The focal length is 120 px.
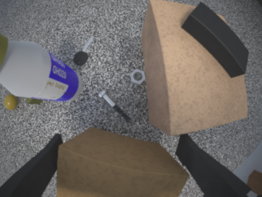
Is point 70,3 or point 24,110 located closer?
point 24,110

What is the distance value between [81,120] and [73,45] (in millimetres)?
126

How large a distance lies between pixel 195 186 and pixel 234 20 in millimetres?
448

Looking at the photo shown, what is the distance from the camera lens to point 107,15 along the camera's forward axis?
175 mm

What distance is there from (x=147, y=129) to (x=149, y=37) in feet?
0.398

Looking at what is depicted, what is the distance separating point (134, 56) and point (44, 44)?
17.7cm

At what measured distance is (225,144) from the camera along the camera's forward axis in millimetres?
169

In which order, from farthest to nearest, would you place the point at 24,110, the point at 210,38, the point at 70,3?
the point at 70,3, the point at 24,110, the point at 210,38

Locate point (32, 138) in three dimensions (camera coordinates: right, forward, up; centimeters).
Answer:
(-18.1, 15.1, -7.5)

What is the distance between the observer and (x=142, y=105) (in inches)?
6.53

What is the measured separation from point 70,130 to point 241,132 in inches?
13.56

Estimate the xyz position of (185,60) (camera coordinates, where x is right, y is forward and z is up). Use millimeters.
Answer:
(46, 87, 31)

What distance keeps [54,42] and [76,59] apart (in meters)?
0.068

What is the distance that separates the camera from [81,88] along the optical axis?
0.526 feet

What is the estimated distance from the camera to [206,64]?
8.8cm

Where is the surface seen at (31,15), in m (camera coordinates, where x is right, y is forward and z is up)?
(-0.255, 0.169, 0.215)

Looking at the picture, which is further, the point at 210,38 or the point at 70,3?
the point at 70,3

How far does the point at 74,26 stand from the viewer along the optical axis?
0.559ft

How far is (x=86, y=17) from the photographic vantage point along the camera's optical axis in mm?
173

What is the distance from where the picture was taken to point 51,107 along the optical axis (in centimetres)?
15.8

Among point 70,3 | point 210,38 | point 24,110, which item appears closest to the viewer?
point 210,38

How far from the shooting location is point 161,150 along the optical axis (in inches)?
5.10
